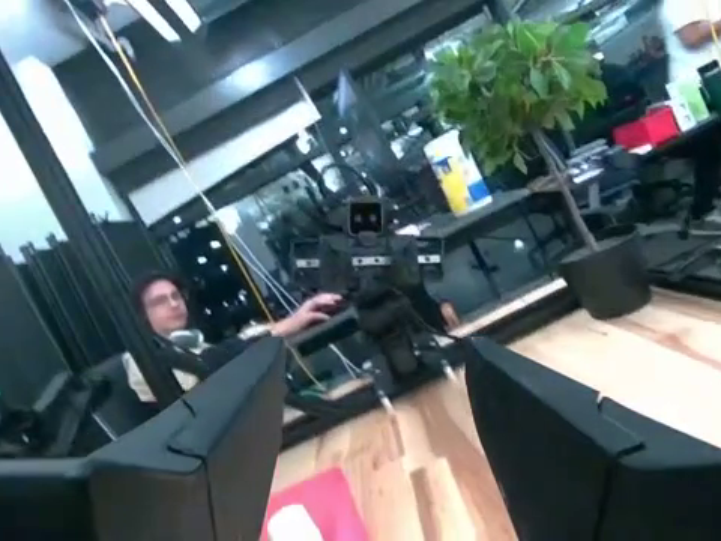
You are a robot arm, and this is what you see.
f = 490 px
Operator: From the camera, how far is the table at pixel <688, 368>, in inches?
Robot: 19.4
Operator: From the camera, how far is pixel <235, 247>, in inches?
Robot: 144.3
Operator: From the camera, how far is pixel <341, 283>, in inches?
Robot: 22.9
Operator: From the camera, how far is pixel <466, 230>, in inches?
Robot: 51.8
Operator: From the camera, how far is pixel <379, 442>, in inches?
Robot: 25.8
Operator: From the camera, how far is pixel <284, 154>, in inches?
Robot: 143.3
